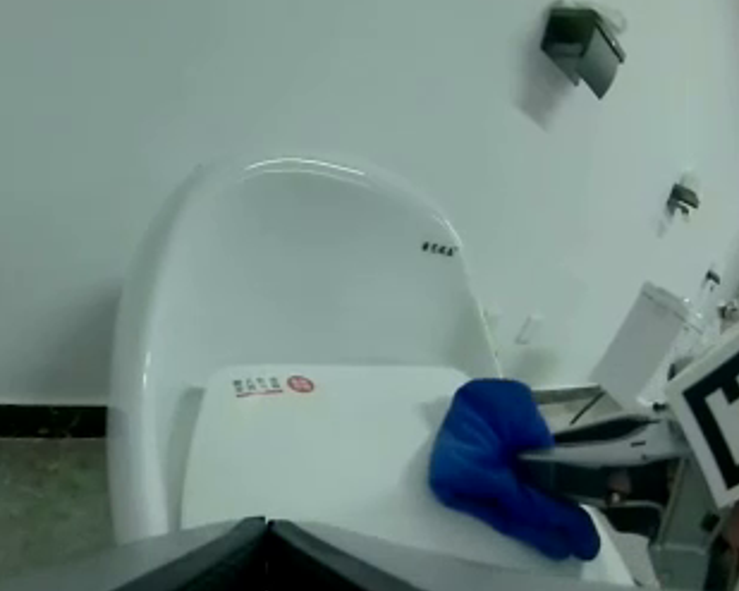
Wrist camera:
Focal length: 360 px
**Need depth of the spot at x=187, y=242 from the camera. Measure in cm. Return JSON.**
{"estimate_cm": 23.1}

**Depth-wise, the spot at x=39, y=139 or the spot at x=331, y=29: which comes first? Return JSON.**
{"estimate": "spot at x=39, y=139"}

**How far away from the viewer does the spot at x=235, y=185 sit (cm)? Return JSON.**
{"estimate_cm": 26.0}

